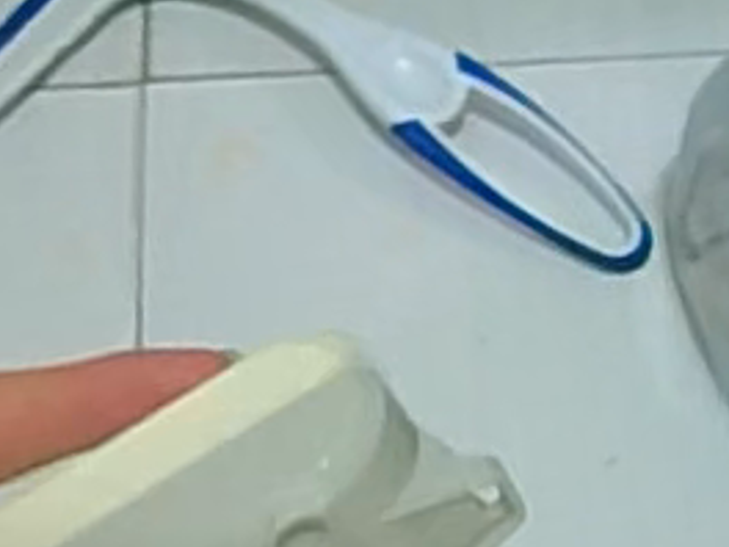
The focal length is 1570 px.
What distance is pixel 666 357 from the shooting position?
0.465 meters

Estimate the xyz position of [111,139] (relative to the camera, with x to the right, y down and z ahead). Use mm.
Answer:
(-81, -42, 520)

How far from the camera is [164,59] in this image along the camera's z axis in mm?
524

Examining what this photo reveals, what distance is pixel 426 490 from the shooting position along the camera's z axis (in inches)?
9.38

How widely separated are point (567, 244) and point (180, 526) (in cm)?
26.6

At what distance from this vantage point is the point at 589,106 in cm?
52.5

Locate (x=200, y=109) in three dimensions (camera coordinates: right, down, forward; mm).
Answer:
(-52, -52, 521)

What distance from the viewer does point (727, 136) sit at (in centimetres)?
38.5

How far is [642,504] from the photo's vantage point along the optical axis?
0.446m

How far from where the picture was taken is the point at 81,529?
23.9 cm

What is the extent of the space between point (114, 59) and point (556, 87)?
14.4cm

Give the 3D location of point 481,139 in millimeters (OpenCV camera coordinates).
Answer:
(38, -42, 507)

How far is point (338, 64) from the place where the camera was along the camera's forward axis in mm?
500

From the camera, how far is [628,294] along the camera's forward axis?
0.476 meters
